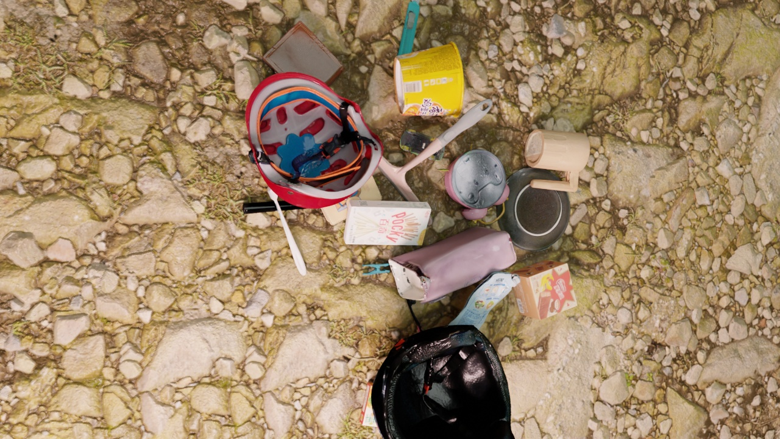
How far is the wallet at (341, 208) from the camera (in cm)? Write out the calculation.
Endpoints: (324, 217), (378, 187)
Real span ≈ 11.6 cm
Apparent span = √((378 - 324)² + (217 - 187)²) = 62 px
Focal length ≈ 560 px
Depth = focal length × real span / apparent span = 560 × 11.6 / 62 = 104.8 cm
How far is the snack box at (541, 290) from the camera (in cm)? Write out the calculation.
Endpoints: (514, 295), (571, 279)
Real span ≈ 12.1 cm
Apparent span = √((571 - 514)² + (295 - 279)²) = 59 px
Depth = focal length × real span / apparent span = 560 × 12.1 / 59 = 114.8 cm
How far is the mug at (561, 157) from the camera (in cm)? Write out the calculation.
Endpoints: (524, 154), (589, 154)
Real span ≈ 13.5 cm
Apparent span = 589 - 524 = 65 px
Depth = focal length × real span / apparent span = 560 × 13.5 / 65 = 116.3 cm
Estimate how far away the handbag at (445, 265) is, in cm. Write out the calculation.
Endpoints: (396, 286), (511, 242)
Real span ≈ 23.2 cm
Apparent span = √((511 - 396)² + (286 - 242)²) = 123 px
Depth = focal length × real span / apparent span = 560 × 23.2 / 123 = 105.6 cm
